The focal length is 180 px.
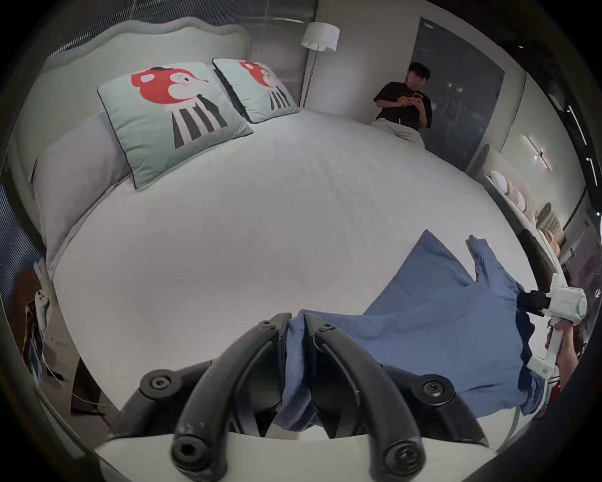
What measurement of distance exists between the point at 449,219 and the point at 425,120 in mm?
1460

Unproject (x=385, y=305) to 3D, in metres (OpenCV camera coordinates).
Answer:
(0.104, 0.080, 0.196)

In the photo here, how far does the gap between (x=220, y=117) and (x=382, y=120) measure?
131.9cm

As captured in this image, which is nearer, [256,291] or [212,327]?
[212,327]

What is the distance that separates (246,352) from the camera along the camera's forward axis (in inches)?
2.54

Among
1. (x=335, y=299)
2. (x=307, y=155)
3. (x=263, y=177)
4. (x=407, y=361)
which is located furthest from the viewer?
(x=307, y=155)

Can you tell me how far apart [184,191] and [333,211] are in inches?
11.66

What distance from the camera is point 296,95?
187.2 centimetres

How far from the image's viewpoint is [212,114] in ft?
1.242

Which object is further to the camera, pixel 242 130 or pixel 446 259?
pixel 242 130

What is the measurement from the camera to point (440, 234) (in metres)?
0.323

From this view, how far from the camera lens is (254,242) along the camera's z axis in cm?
24.7

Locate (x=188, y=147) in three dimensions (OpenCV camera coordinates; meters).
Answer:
(-0.284, -0.237, 0.351)

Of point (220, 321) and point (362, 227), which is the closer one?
point (220, 321)

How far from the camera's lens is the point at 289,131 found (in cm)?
59.6

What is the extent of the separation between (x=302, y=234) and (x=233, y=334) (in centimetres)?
16.9

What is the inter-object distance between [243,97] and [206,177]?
53.9 cm

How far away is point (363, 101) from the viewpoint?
1.839 metres

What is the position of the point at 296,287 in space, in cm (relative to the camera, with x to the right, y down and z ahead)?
(-0.6, 5.7, 21.4)

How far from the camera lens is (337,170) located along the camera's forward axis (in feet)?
1.373

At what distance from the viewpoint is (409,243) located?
29.0cm

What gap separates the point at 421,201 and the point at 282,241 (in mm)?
395

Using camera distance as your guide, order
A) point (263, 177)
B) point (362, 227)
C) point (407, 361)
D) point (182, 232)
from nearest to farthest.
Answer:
point (407, 361) < point (182, 232) < point (362, 227) < point (263, 177)
